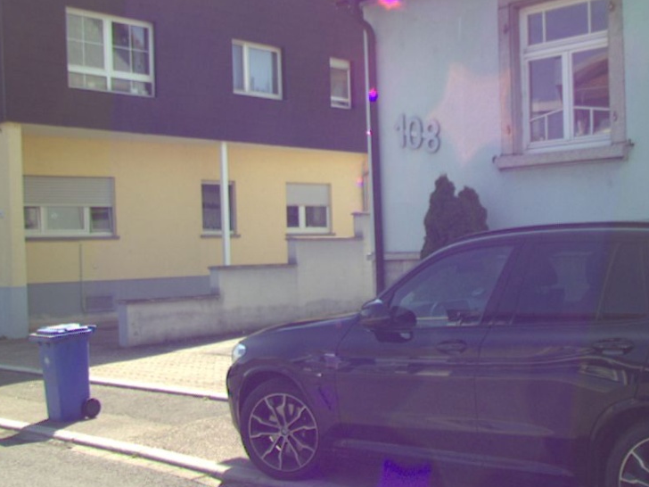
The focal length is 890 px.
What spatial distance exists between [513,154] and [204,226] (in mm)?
13368

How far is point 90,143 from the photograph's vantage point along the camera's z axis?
20.1 m

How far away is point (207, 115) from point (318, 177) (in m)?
4.32

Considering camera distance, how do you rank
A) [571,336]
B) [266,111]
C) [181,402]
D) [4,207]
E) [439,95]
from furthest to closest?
[266,111] → [4,207] → [439,95] → [181,402] → [571,336]

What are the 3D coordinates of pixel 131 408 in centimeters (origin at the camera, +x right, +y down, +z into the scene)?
(-208, 172, 958)

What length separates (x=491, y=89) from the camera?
1005 centimetres

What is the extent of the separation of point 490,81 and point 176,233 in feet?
41.3

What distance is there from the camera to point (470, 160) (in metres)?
10.3

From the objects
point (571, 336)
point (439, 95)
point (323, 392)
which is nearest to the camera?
point (571, 336)

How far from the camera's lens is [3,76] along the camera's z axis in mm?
17371

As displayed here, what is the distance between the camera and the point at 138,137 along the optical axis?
19.7 meters

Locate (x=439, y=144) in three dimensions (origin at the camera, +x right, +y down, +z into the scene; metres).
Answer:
(1.37, -1.13, 10.54)

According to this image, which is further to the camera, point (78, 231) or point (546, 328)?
point (78, 231)

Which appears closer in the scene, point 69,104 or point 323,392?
point 323,392

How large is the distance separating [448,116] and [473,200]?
115 cm

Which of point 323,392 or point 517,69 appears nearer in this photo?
point 323,392

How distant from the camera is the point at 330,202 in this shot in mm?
24198

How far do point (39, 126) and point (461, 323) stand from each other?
547 inches

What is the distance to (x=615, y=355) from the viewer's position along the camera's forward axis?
4400 mm

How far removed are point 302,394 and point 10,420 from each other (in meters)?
4.55

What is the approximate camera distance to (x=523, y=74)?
9930 millimetres

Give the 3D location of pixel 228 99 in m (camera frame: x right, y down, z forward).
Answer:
(-2.25, -3.30, 21.12)

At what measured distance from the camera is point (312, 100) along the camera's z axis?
23.1 metres
